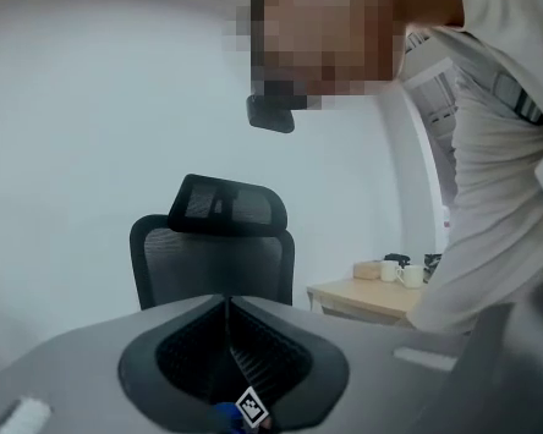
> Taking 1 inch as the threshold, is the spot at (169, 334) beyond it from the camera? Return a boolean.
true
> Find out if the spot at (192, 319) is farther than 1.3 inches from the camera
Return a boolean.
true
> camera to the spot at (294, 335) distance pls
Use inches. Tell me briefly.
From the viewpoint of this photo, the spot at (294, 335) is 3 inches away.
